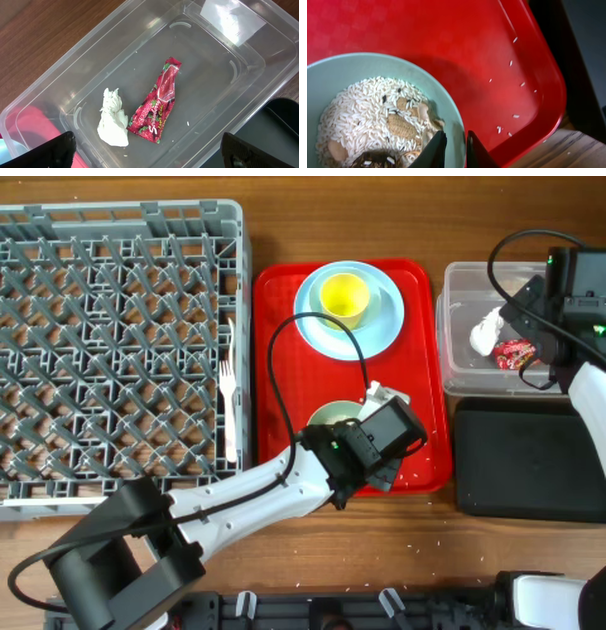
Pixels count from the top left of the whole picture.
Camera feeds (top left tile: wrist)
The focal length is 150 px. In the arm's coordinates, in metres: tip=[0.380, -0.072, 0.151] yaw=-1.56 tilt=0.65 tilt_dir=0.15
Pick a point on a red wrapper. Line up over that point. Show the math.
Red wrapper: pixel (156, 109)
Where the gripper would land: (158, 125)
Error right in the picture ≈ -0.003 m
Error up in the picture ≈ 0.024 m
Picture right, in the arm's axes = (cos(yaw), sin(yaw)) = (cos(-1.56), sin(-1.56)) = (0.011, -1.000)
Picture up, in the arm's axes = (-sin(yaw), cos(yaw)) = (1.000, 0.011)
Move = error right × picture right + error up × picture up = -0.003 × (0.011, -1.000) + 0.024 × (1.000, 0.011) = (0.024, 0.003) m
New position = tip + move = (0.380, -0.072) + (0.024, 0.003) = (0.404, -0.069) m
Length of the move = √(0.024² + 0.003²) = 0.024 m
Lined up already (within 0.02 m)? 0.024 ≥ 0.02, so no
